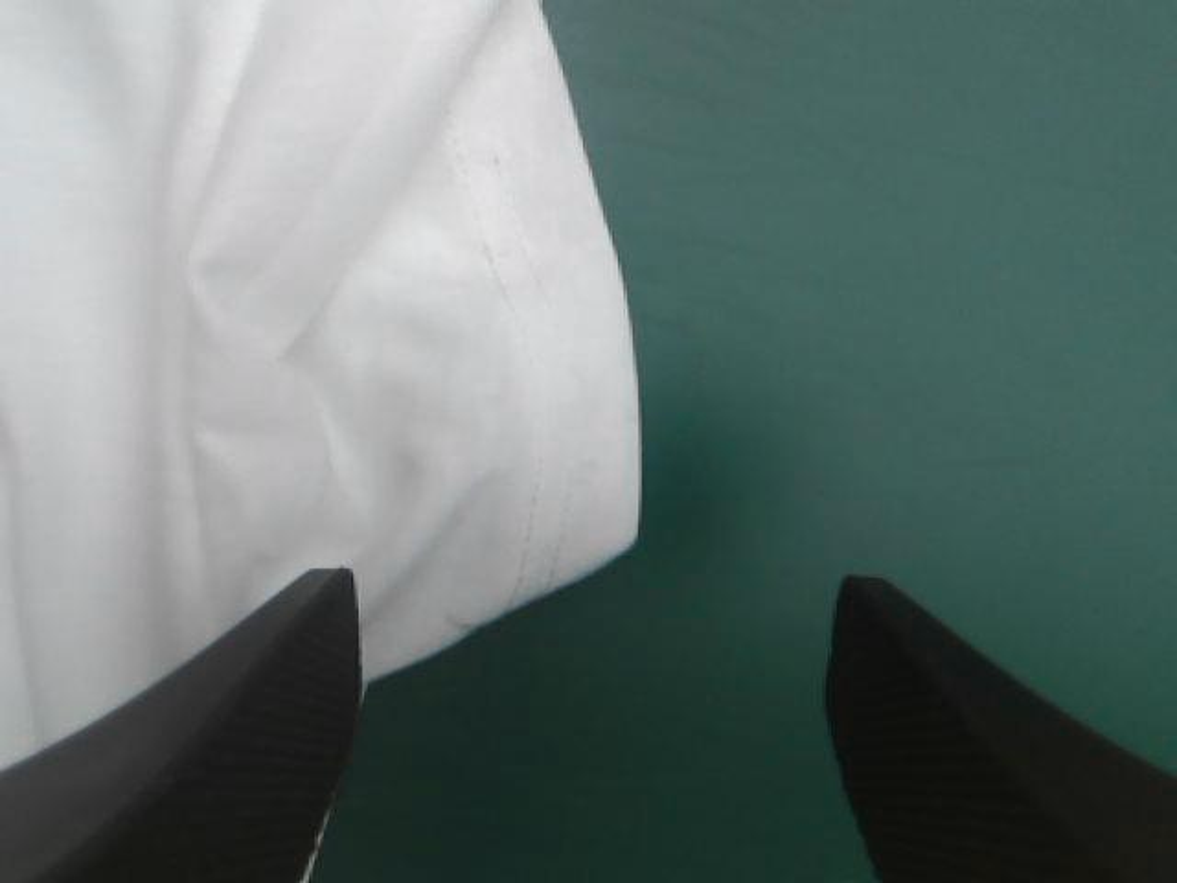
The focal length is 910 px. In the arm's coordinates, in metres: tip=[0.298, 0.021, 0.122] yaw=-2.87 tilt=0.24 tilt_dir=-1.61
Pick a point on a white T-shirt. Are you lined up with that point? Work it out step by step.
White T-shirt: at (317, 326)
Spot straight below the gripper: (577, 545)
Offset right in the image ≈ -0.045 m
Offset up in the image ≈ 0.039 m
Image right, in the arm's axes = (cos(yaw), sin(yaw)) = (cos(-2.87), sin(-2.87)) = (-0.963, -0.268)
Image up, in the arm's axes = (-sin(yaw), cos(yaw)) = (0.268, -0.963)
Move = offset right × image right + offset up × image up = -0.045 × (-0.963, -0.268) + 0.039 × (0.268, -0.963) = (0.054, -0.025) m
Goal = tip + move = (0.298, 0.021) + (0.054, -0.025) = (0.352, -0.004) m
Length of the move = √(0.054² + (-0.025)²) = 0.060 m
Lined up (within 0.02 m)? 0.060 ≥ 0.02, so no
